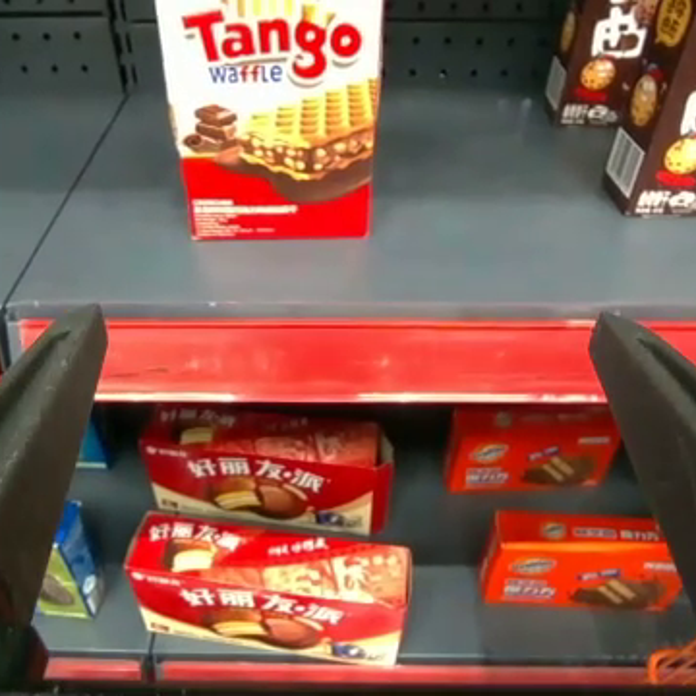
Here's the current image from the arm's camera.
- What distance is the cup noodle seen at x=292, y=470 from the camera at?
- 60.5cm
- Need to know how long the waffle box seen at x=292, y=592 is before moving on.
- 23.1cm
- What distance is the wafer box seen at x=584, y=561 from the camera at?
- 54.7cm
